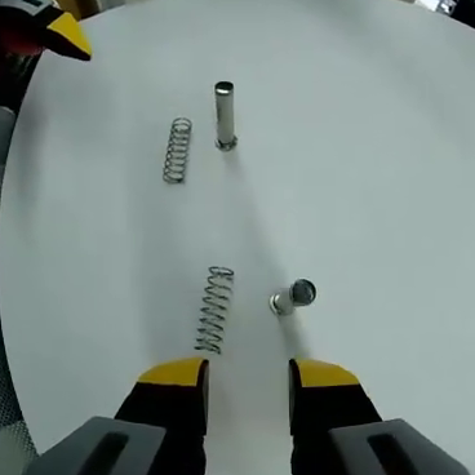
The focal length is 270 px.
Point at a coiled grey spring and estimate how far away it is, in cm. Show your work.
Location: (221, 278)
Edge pixels: (207, 350), (221, 268)
Span in the image = sqrt((221 - 207)^2 + (350 - 268)^2) = 83 px
Actual span: about 5.3 cm
Distance from the camera = focal length * actual span / span in the image = 270 * 5.3 / 83 = 17.2 cm
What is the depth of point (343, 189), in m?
0.192
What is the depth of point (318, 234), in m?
0.181
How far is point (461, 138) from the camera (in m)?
0.219
